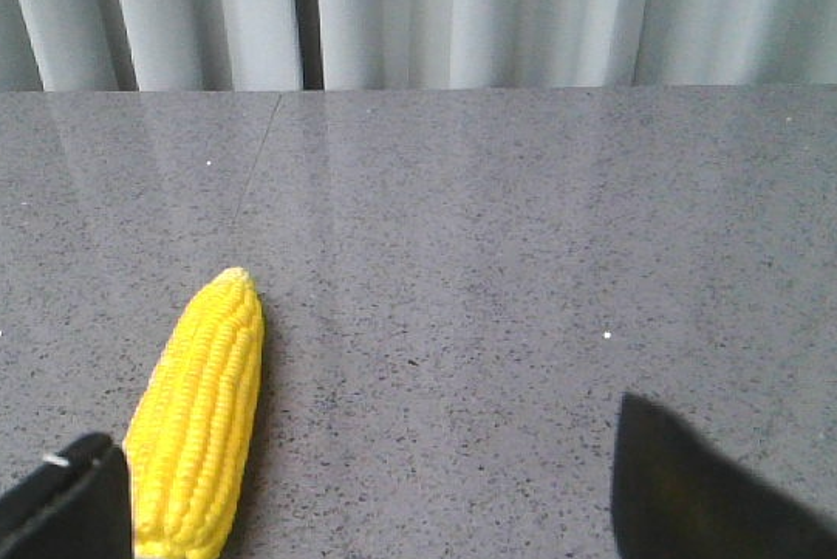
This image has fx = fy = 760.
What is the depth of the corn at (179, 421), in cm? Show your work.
Physical span ≈ 4.8 cm
Opposite edges: (134, 413), (250, 436)
Span in pixels = √((250 - 134)² + (436 - 413)²) = 118 px
Distance from the camera = focal length · physical span / span in pixels = 760 · 4.8 / 118 = 30.9 cm
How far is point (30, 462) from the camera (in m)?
0.352
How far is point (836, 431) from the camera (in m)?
0.349
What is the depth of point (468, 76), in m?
0.685
